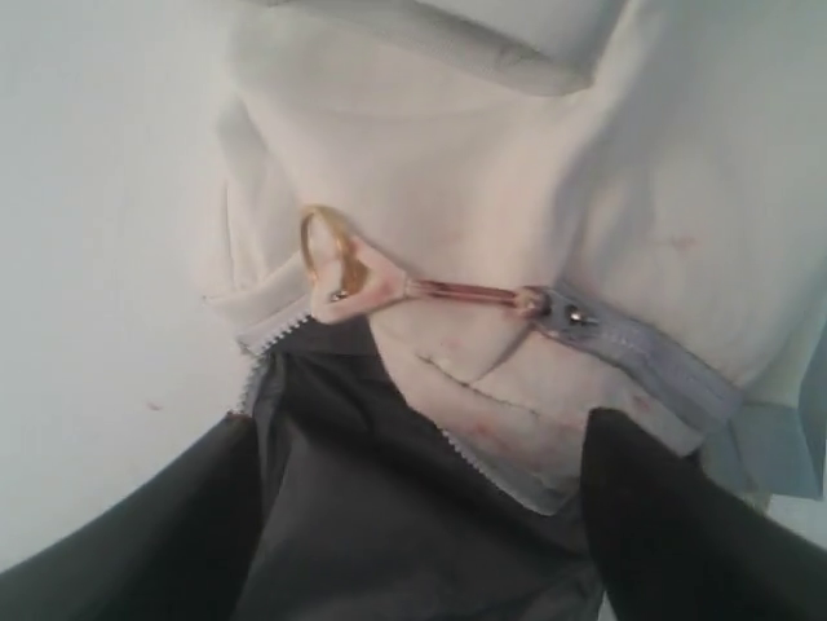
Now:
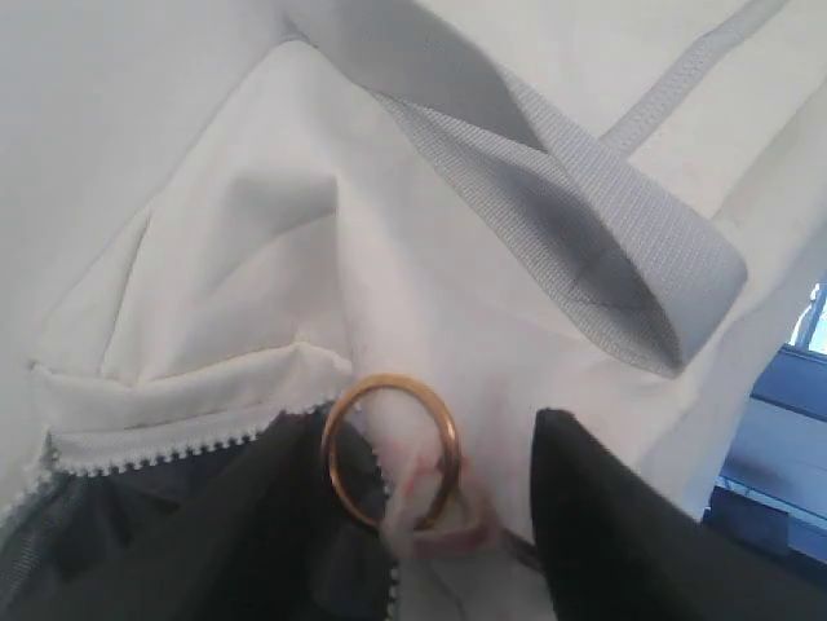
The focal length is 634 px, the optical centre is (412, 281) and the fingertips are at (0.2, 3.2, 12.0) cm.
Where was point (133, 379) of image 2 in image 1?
[253, 283]
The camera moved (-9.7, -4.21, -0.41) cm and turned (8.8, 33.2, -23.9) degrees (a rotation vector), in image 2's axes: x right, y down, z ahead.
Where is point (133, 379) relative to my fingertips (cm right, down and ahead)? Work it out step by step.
Same point in image 1: (253, 283)
Lens distortion: small
Without the rotation = (253, 283) rotated by (-8.8, -33.2, 23.9) degrees = (-266, 210)
Shift in x = -266 - 133 = -399 px
Pixels from centre = -266 - 412 = -678 px
Depth = (focal length * move right - pixels from centre * move ahead) / shift = (634 * (-9.7) - (-678) * (-0.41)) / (-399) = (-6149.8 - 277.98) / (-399) = -6427.78 / (-399) = 16.1 cm
Right of the camera = (x - centre x) * depth / focal length = (133 - 412) * 16.1 / 634 = -7.1 cm
Down from the camera = (y - centre y) * depth / focal length = (379 - 281) * 16.1 / 634 = 2.5 cm
Offset = (right, down, depth) - fingertips = (-7.1, 2.5, 16.1) - (0.2, 3.2, 12.0) = (-7.3, -0.7, 4.1) cm
Between the fingers? no
